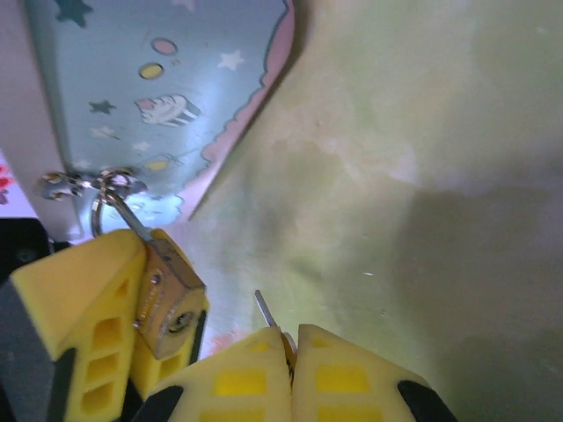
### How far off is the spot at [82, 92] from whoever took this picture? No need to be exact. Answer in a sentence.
From where the picture was taken, the spot at [82, 92] is about 85 millimetres away.

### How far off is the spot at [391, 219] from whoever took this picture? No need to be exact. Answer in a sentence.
From where the picture was taken, the spot at [391, 219] is about 78 millimetres away.

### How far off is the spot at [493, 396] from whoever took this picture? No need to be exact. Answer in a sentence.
From where the picture was taken, the spot at [493, 396] is about 61 millimetres away.

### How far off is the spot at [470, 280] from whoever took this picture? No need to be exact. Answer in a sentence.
From where the picture was taken, the spot at [470, 280] is about 63 millimetres away.

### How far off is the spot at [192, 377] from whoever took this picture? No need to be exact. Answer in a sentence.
From where the picture was taken, the spot at [192, 377] is about 67 millimetres away.

